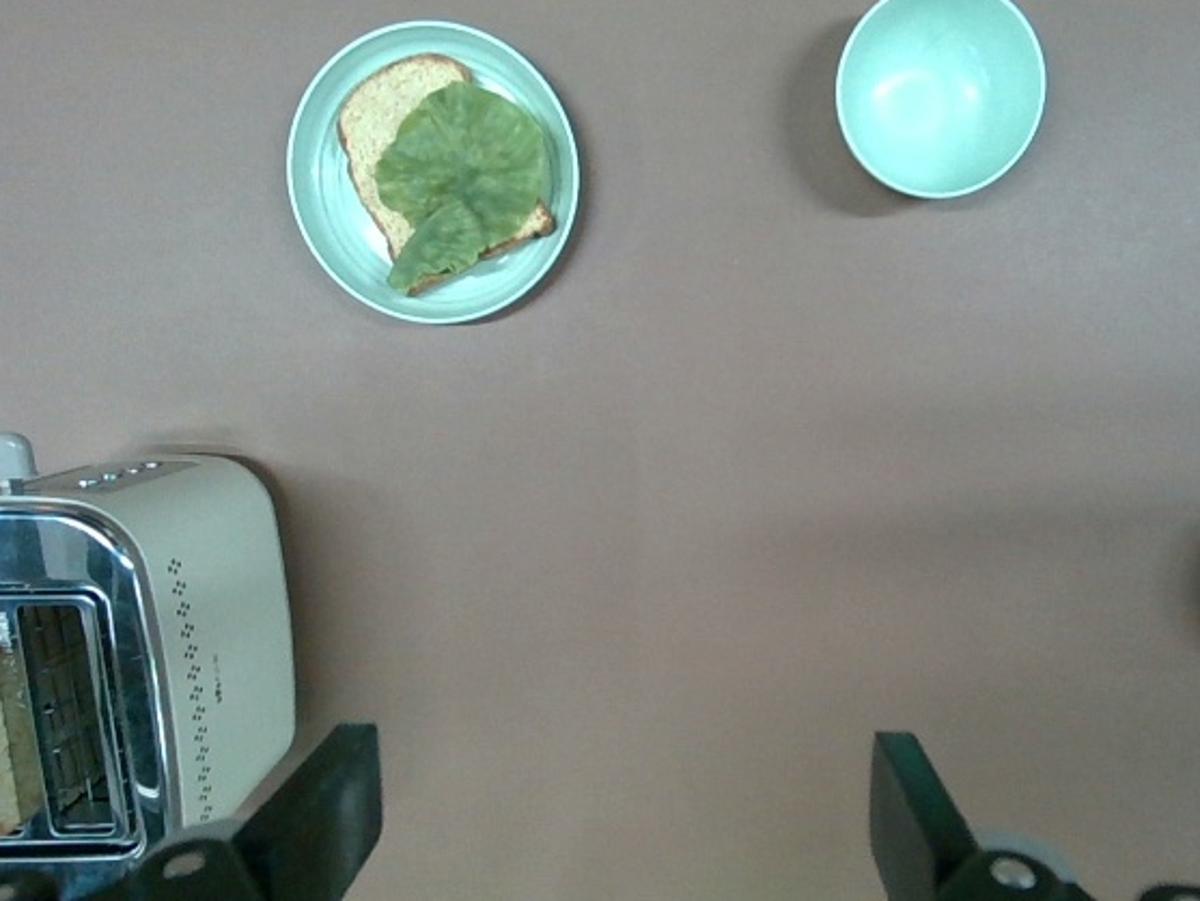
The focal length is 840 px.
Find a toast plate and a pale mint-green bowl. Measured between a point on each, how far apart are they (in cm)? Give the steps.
Toast plate: at (339, 231), depth ≈ 58.4 cm
Pale mint-green bowl: at (942, 63), depth ≈ 56.6 cm
Difference in the image plane ≈ 43.3 cm
Depth difference = 58.4 − 56.6 = 1.8 cm
Distance = √(difference in the image plane² + depth difference²) = √(43.3² + 1.8²) = 43.3 cm
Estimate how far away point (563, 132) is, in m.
0.567
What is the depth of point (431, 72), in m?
0.558
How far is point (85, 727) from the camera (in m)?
0.484
